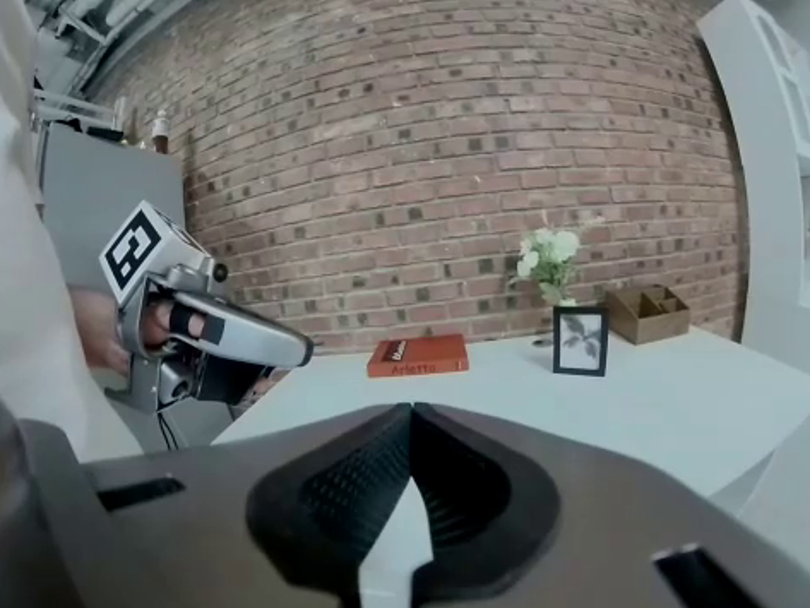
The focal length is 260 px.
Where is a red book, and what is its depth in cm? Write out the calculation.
Location: (418, 353)
Edge pixels: (371, 359), (467, 352)
Size in the image = √((467 - 371)² + (359 - 352)²) = 96 px
Actual size ≈ 24.6 cm
Depth = focal length · actual size / size in the image = 260 · 24.6 / 96 = 66.6 cm
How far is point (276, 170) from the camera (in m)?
0.738
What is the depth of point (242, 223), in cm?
77.2
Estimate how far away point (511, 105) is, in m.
0.655
